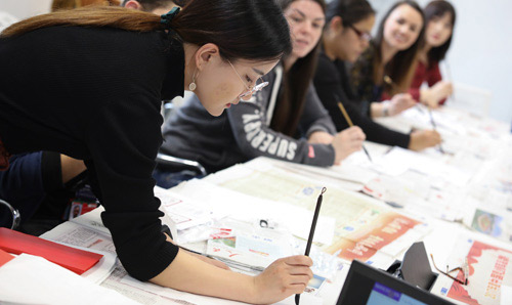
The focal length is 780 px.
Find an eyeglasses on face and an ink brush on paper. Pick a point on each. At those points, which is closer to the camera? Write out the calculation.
Eyeglasses on face: pixel (247, 87), depth ≈ 178.0 cm
Ink brush on paper: pixel (351, 125), depth ≈ 280.2 cm
Comparison: 178.0 < 280.2
Closer to the camera: eyeglasses on face
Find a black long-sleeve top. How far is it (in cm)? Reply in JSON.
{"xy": [343, 93], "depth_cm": 298.0}
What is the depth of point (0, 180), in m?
1.957
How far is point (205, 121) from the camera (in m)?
2.384
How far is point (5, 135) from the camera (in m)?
1.697
